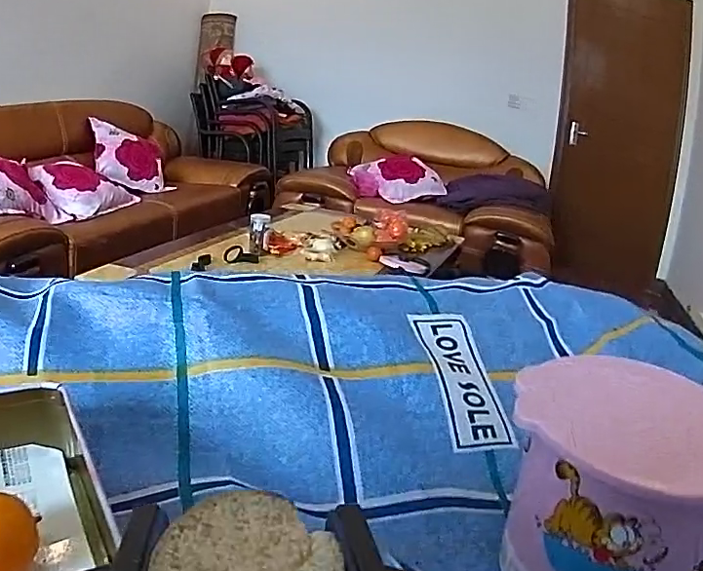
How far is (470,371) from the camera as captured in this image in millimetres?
334

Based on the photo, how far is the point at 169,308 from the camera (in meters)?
0.314

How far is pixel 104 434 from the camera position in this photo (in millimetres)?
266

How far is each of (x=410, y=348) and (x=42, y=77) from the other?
3.201m

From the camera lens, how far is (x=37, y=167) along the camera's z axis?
2.245m

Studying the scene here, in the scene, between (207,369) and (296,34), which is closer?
(207,369)

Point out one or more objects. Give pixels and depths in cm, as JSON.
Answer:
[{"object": "tin", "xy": [80, 446], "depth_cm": 19.6}, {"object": "blue checked cloth", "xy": [285, 339], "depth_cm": 31.9}, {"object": "pink lidded cup", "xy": [621, 495], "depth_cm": 17.4}]

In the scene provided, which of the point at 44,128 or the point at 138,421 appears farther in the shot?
the point at 44,128

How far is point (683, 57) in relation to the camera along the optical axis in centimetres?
344.3

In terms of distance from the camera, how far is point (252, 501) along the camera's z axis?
10.0 centimetres

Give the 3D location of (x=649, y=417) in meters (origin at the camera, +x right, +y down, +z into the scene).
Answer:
(0.116, 0.045, 0.205)

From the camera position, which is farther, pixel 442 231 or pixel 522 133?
pixel 522 133

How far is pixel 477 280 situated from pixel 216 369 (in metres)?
0.205

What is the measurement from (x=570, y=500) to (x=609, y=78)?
4127 mm

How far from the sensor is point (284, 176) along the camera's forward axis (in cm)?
342.4

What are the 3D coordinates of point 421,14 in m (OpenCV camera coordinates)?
(0.547, -1.886, 3.865)

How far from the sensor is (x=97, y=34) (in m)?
3.141

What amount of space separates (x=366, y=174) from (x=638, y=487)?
10.764ft
